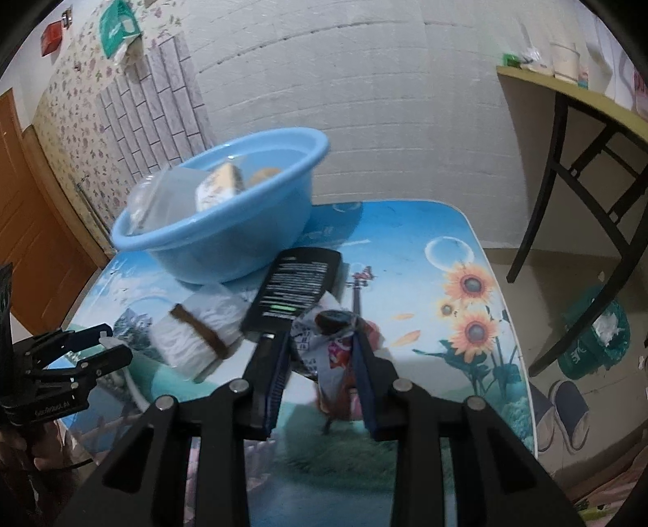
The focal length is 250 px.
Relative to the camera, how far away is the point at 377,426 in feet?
0.203

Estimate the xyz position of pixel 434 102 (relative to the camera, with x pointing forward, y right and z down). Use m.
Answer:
(0.531, 0.302, -0.441)

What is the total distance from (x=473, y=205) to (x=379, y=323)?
29.76 inches

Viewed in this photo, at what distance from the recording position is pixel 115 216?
1.142 meters

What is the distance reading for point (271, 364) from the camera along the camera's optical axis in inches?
3.44

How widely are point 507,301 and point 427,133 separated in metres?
0.639

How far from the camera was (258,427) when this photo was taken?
6.1 centimetres

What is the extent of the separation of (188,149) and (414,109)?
79.0 cm

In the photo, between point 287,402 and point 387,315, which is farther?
point 387,315

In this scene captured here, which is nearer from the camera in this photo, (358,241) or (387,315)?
(387,315)

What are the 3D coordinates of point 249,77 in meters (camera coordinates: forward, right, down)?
(0.571, -0.218, -0.553)

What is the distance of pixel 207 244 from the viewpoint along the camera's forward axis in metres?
0.181

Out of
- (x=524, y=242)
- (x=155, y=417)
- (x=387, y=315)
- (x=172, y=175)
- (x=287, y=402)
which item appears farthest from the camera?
(x=524, y=242)

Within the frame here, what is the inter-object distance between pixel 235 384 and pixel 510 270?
3.315 ft

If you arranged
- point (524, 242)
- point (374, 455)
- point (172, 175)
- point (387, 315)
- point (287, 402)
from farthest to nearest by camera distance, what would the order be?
point (524, 242), point (172, 175), point (387, 315), point (287, 402), point (374, 455)

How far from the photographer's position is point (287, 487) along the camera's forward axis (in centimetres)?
10.0

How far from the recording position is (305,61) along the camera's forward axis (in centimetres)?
51.9

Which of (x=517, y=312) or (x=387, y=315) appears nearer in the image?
(x=387, y=315)

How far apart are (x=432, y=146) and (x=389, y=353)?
0.679 metres

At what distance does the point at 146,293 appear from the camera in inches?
10.09

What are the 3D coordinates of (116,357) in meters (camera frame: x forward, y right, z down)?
(0.143, -0.172, 0.075)

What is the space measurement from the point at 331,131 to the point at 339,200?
250 mm

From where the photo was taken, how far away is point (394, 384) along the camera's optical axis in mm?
74
